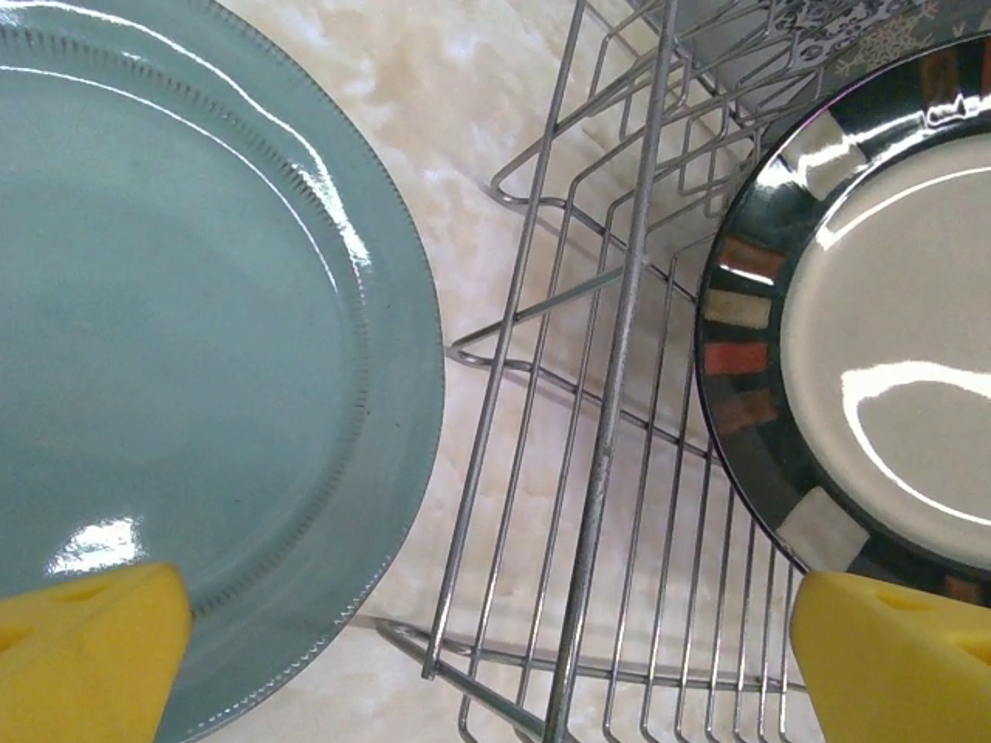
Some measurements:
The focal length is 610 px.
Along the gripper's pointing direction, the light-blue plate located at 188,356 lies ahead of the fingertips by 10.0 cm.
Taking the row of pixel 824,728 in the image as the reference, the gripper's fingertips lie above it.
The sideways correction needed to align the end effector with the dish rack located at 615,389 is 3.0 cm right.
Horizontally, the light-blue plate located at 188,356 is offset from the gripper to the left.
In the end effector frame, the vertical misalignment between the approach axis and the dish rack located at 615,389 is 0.4 cm up.
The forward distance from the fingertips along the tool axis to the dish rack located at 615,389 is 6.3 cm.
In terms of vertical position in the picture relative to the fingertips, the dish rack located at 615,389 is further up.
